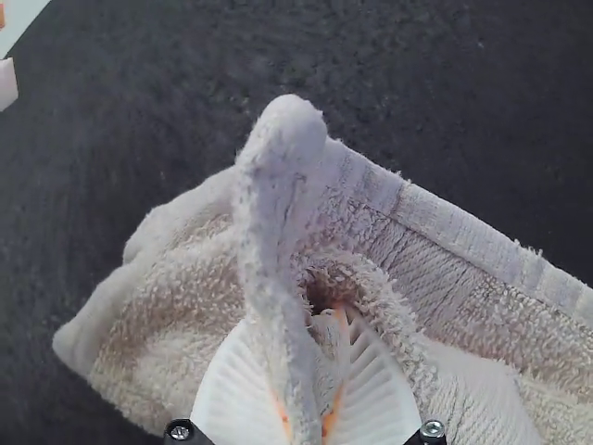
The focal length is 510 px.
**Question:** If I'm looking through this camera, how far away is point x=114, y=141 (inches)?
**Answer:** 8.8 in.

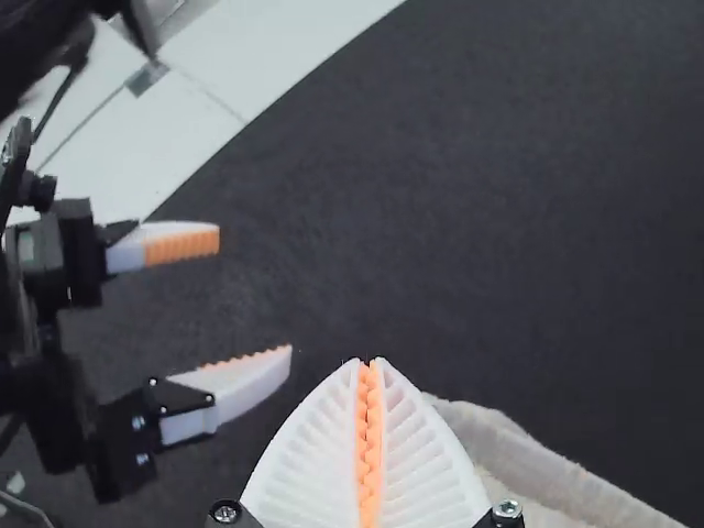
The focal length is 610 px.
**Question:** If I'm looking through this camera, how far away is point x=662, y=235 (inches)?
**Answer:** 11.5 in.

